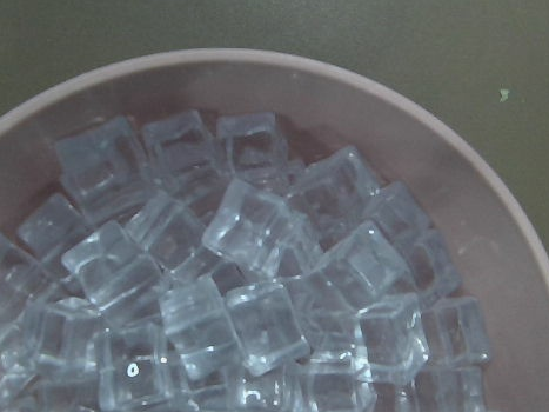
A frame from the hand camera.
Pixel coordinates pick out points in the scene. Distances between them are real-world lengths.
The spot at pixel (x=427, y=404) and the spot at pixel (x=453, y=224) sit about 6.2 cm from each other.
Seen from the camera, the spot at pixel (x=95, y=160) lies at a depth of 17.1 cm.
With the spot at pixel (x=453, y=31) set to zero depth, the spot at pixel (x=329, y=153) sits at -7.2 cm.
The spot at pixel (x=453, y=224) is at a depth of 18.3 cm.
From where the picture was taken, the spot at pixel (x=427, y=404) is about 18.5 cm away.
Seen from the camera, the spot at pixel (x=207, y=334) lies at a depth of 17.8 cm.
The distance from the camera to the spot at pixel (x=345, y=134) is 17.9 cm.
